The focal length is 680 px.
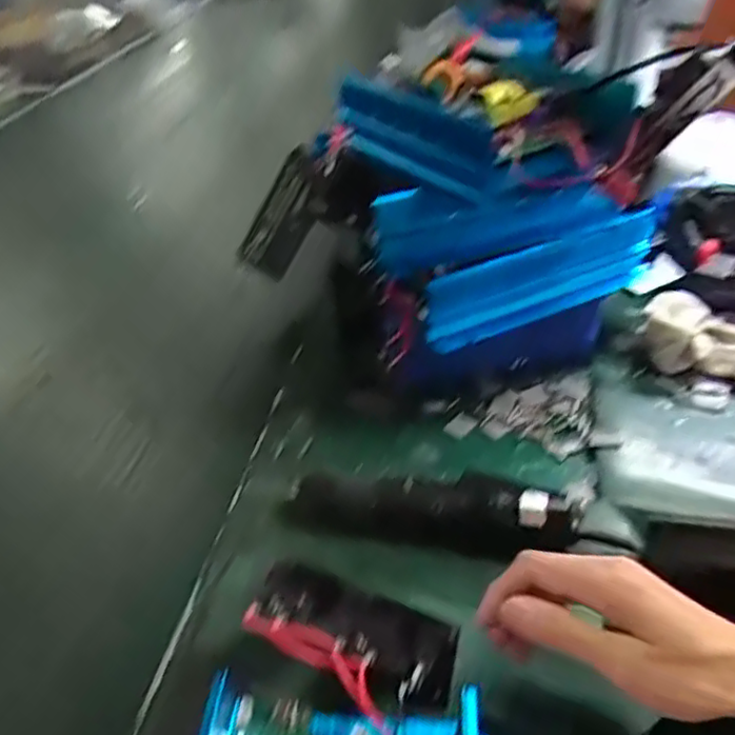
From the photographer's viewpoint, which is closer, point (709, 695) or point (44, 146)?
point (709, 695)

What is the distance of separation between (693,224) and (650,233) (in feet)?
0.228

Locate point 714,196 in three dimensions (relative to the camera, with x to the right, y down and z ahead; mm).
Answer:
(330, -163, 649)

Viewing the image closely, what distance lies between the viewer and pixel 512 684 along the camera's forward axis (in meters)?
0.400

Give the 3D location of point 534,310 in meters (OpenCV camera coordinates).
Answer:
(0.137, -0.047, 0.560)

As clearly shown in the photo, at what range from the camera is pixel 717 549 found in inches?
19.61

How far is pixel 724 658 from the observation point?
0.332 m

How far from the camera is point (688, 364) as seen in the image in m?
0.589

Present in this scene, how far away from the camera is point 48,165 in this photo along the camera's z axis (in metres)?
2.041

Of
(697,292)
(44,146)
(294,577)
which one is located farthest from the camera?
(44,146)

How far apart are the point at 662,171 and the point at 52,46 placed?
4.462 ft

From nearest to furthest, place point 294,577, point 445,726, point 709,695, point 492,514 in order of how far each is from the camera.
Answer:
point 709,695 → point 445,726 → point 294,577 → point 492,514

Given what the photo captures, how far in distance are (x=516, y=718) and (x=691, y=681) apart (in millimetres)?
109

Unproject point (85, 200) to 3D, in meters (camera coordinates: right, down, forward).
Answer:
(-0.891, -0.528, 2.157)

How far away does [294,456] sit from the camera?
0.569 metres

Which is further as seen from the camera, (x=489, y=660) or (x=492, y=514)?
(x=492, y=514)

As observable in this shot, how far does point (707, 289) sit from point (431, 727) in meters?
0.448

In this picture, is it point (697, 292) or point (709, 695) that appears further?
point (697, 292)

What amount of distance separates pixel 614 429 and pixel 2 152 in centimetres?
203.1

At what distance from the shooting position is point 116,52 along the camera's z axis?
177.8 centimetres

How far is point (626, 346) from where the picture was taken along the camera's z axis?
64.0cm

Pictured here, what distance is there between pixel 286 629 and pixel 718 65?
40.8cm

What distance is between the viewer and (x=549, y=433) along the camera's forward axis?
0.568 meters
